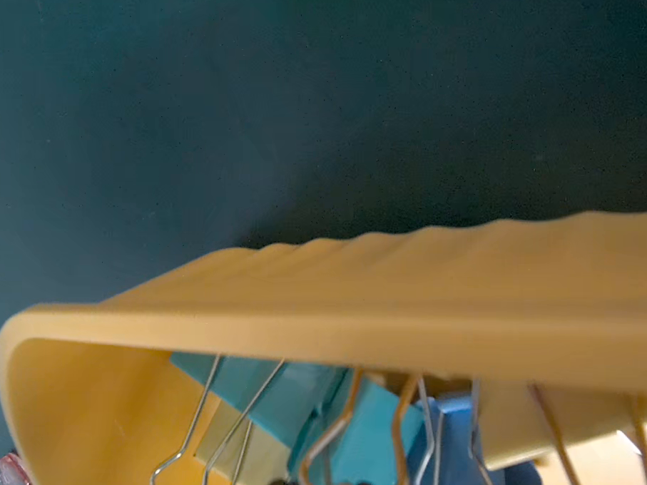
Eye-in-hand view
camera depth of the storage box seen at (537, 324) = 0.044 meters
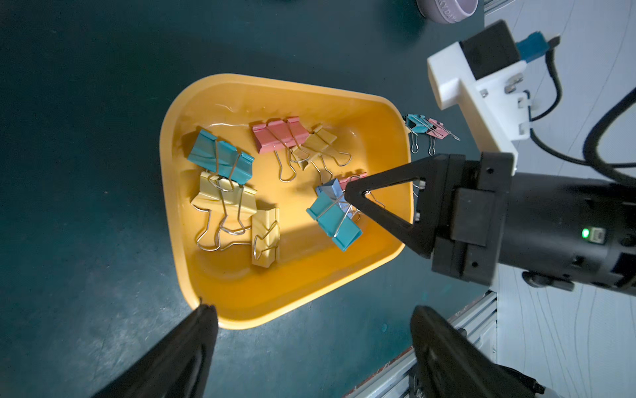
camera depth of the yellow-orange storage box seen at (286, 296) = 0.181 meters
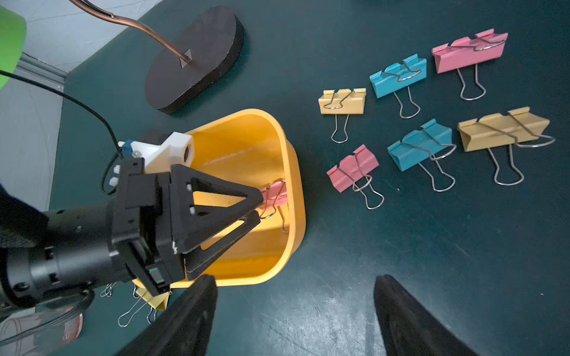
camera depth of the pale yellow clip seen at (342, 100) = 0.220 meters
